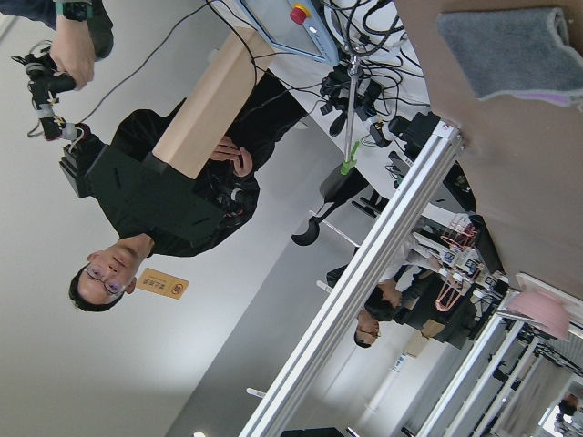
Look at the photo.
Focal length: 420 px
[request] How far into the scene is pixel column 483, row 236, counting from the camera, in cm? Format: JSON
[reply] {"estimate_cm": 109.5}
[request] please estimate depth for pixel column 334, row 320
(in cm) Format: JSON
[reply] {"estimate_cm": 72.9}
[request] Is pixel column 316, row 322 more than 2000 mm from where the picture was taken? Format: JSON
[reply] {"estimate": false}
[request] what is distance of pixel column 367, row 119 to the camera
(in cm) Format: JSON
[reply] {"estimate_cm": 100.7}
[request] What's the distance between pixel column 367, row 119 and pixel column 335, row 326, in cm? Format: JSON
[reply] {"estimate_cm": 51.4}
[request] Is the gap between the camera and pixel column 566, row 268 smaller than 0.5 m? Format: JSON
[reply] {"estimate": false}
